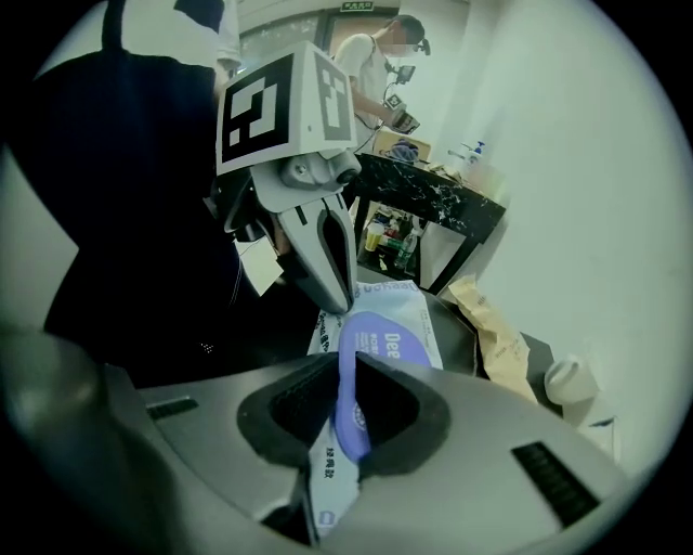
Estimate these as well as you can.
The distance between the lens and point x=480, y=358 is 14.8 cm.
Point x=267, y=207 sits 8.2 cm from the camera.
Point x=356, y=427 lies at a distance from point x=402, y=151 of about 69.6 cm.
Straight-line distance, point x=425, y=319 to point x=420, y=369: 7.7 cm.
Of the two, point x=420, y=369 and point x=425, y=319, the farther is point x=425, y=319.
